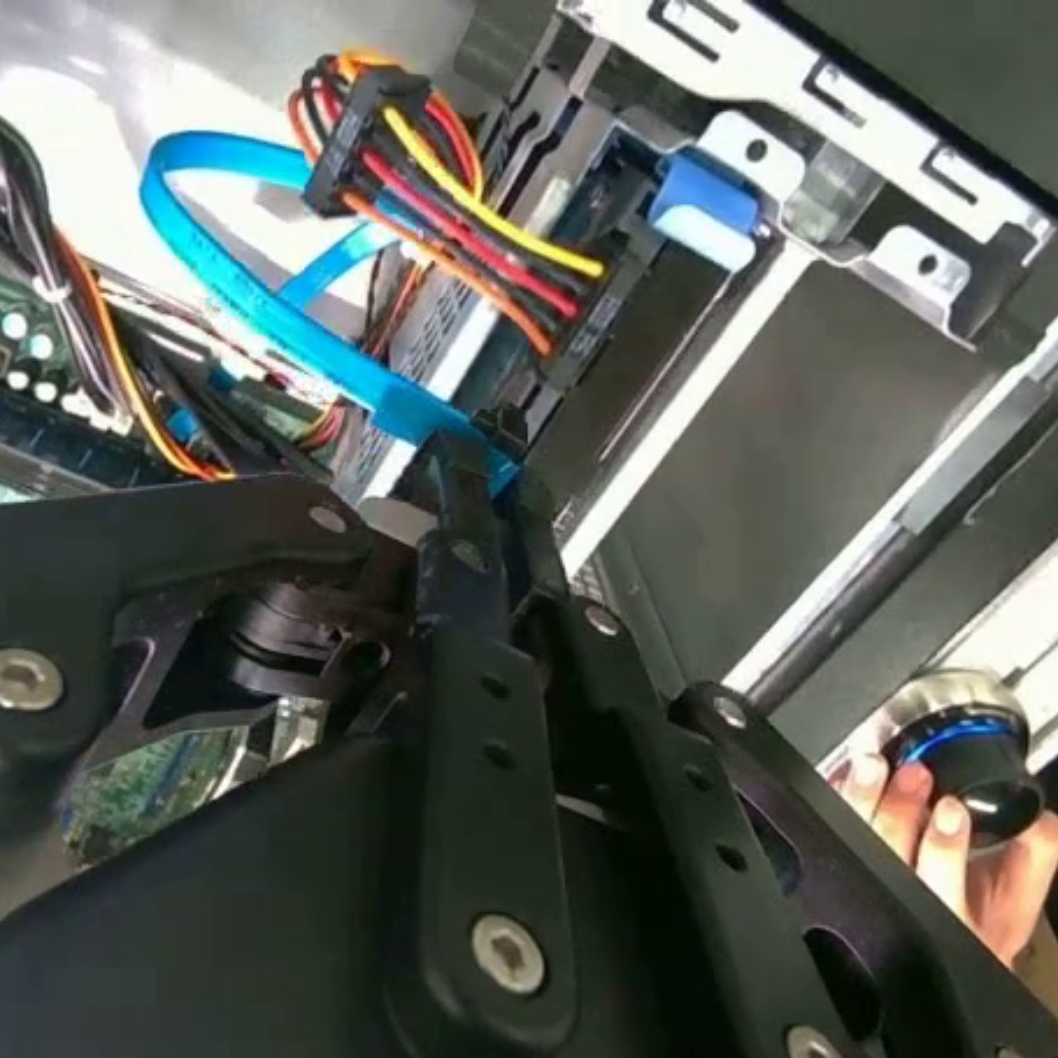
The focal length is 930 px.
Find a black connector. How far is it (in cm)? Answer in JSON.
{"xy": [382, 87], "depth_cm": 14.0}
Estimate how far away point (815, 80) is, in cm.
12.4
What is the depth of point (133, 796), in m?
0.415
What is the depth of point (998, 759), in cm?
38.5
